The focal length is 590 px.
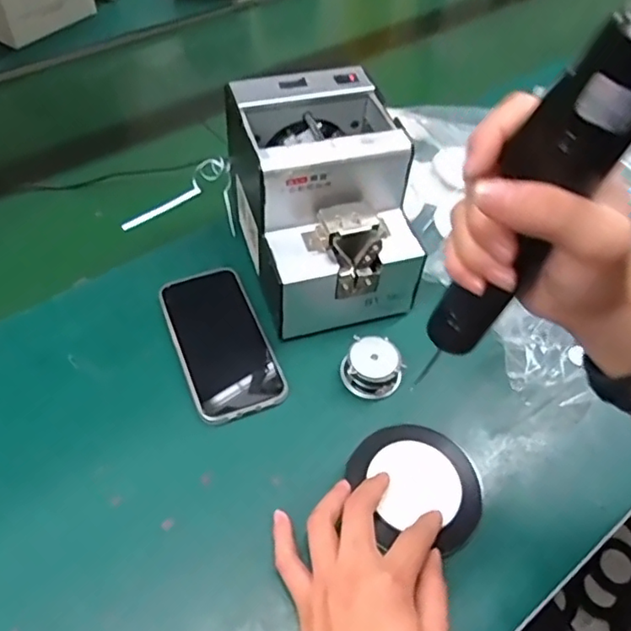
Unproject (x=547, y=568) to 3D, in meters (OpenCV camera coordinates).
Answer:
(0.163, 0.177, 0.415)

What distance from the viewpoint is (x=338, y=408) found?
48.3cm

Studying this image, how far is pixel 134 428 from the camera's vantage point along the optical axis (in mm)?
465

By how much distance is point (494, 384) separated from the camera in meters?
0.495

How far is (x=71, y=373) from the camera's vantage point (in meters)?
0.498

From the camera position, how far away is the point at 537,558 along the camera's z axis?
1.377 ft

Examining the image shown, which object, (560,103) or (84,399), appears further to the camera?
(84,399)

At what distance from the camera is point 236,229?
593mm

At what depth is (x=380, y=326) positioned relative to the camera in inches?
20.45

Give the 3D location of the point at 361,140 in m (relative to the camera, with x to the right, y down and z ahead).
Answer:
(0.035, -0.135, 0.457)

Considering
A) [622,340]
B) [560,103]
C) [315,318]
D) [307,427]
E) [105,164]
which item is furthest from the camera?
[105,164]

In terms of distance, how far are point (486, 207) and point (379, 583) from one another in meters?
0.224

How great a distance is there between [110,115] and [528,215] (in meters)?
0.782

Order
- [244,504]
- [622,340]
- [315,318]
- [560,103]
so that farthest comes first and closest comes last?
[315,318], [244,504], [622,340], [560,103]

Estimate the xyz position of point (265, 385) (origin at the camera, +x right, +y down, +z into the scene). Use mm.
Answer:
(-41, 58, 484)

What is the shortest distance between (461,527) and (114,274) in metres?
0.381

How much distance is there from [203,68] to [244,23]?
9.9 centimetres

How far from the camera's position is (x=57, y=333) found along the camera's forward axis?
518mm

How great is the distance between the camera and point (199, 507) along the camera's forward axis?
0.423 metres

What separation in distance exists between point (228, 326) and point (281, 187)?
13.5 cm

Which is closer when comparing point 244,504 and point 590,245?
point 590,245

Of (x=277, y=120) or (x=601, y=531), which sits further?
(x=277, y=120)

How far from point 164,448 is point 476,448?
0.796 feet
